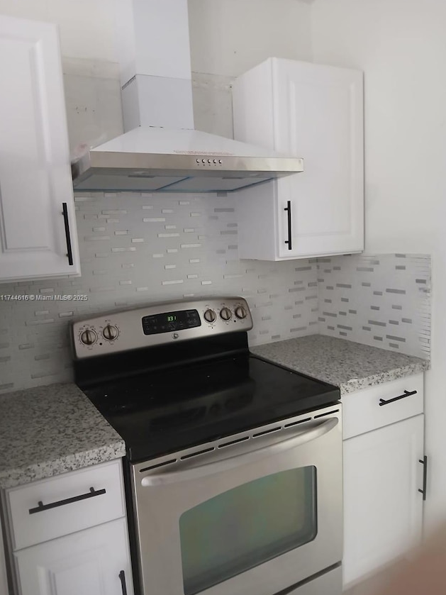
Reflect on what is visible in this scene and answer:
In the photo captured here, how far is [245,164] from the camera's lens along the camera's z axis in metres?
1.48

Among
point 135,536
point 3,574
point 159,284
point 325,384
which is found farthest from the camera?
point 159,284

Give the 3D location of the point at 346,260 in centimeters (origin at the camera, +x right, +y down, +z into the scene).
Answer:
(56, -17, 209)

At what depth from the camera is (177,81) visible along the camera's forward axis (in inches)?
64.2

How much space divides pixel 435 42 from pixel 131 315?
1.44m

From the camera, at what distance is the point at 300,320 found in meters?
2.27

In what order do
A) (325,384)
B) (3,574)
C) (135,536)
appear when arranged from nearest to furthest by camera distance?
1. (3,574)
2. (135,536)
3. (325,384)

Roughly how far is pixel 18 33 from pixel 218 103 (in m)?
0.86

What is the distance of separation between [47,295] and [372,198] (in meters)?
1.35

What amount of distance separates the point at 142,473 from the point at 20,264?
0.69 metres

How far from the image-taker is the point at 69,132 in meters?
1.66

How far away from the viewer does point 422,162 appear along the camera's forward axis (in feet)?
5.59

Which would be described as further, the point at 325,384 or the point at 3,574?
the point at 325,384

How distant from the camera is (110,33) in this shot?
1699mm

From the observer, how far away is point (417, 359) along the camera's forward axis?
1781 millimetres

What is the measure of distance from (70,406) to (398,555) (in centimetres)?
141

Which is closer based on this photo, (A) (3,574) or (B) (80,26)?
(A) (3,574)

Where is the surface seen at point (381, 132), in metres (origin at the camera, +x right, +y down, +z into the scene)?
(0.64, -0.66, 1.85)

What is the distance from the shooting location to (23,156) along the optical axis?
1321 millimetres

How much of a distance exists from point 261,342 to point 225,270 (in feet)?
1.27

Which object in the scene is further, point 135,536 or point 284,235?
point 284,235

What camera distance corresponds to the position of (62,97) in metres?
1.36

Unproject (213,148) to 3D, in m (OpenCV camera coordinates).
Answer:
(-0.03, -0.48, 1.48)
